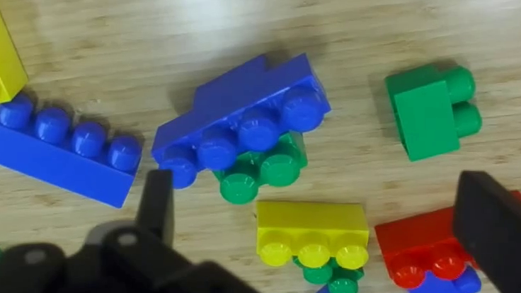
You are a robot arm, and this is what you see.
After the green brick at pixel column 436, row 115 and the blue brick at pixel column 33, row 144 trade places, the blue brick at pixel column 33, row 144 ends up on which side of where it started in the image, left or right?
Right.
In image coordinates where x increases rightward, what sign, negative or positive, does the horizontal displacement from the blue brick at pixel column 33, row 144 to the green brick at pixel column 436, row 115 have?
Positive.
